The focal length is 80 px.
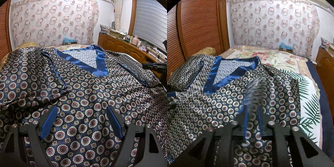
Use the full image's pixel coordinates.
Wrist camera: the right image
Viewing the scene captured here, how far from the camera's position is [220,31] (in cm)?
104.9

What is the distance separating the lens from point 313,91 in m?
0.233

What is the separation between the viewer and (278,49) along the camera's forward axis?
6.059 ft

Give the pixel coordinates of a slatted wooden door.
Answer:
[199, 28]

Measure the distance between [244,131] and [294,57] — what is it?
1.425 meters

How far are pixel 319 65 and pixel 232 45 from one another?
2413 millimetres

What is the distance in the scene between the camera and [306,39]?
1370mm

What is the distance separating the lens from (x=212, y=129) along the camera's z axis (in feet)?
0.204

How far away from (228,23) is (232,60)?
2.083 metres

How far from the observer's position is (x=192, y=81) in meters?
0.302

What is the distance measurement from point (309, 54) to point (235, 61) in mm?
2058

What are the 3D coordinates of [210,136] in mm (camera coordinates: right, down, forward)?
(-37, 47, 54)

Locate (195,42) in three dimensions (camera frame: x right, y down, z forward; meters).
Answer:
(-0.676, -0.518, 0.722)

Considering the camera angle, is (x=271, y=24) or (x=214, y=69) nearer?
(x=214, y=69)

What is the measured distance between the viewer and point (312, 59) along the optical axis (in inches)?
62.16

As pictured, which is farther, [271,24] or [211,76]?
[271,24]

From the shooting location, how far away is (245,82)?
0.278 metres
